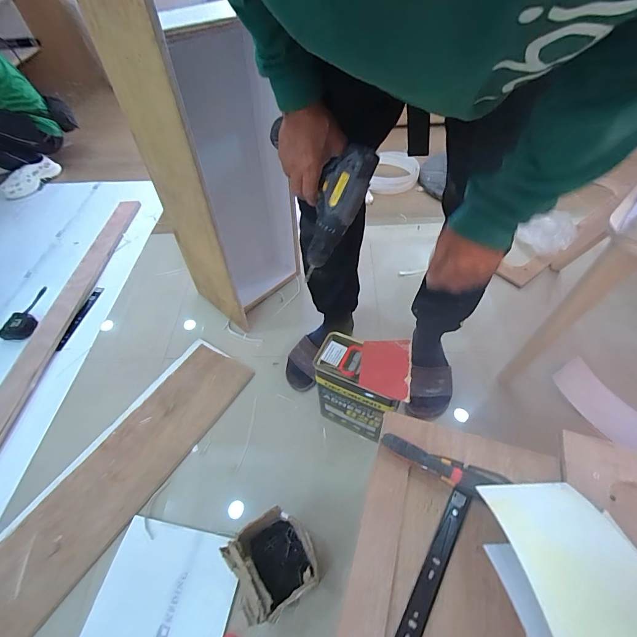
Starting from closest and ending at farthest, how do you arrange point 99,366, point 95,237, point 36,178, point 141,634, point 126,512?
point 141,634, point 126,512, point 99,366, point 95,237, point 36,178

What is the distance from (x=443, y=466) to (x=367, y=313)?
569mm

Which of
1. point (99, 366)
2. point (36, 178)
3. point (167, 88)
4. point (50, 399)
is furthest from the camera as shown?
point (36, 178)

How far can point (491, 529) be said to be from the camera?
44.4 centimetres

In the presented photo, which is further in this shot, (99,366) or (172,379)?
(99,366)

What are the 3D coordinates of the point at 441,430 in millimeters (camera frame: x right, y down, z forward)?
(181, 164, 511)

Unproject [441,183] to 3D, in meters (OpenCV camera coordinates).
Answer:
(0.443, -0.488, 1.252)

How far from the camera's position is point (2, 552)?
2.190 ft

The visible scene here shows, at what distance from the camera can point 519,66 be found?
26.3 centimetres

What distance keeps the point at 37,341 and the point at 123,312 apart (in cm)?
22.8

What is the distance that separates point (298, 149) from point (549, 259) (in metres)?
0.91

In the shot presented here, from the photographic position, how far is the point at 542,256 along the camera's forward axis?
3.376 ft

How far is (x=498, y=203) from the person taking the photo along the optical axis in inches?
15.85

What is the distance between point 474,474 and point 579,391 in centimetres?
49.6

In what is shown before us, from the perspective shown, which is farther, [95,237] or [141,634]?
[95,237]

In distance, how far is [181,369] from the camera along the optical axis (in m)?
0.91

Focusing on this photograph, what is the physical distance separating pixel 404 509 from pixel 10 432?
3.014 ft

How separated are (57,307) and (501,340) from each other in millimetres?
1371

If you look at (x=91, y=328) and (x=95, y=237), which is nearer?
(x=91, y=328)

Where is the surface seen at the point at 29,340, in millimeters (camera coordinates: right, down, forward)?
(-814, 62, 978)

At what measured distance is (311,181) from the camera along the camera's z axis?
502 mm

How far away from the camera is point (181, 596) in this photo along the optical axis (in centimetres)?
62.1

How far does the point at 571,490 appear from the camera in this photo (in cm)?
44.1
